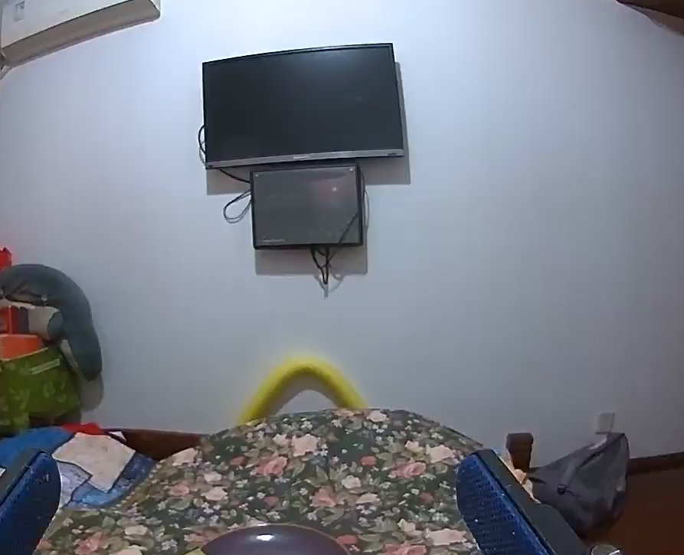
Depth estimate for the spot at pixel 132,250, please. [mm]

About 1791 mm.

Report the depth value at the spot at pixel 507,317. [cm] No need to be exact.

About 172 cm.

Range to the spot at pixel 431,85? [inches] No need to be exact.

About 66 in.

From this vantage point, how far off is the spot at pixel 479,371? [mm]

About 1736 mm.

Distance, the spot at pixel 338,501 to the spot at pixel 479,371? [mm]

About 1151 mm.

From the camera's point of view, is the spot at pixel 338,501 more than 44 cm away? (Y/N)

Y.

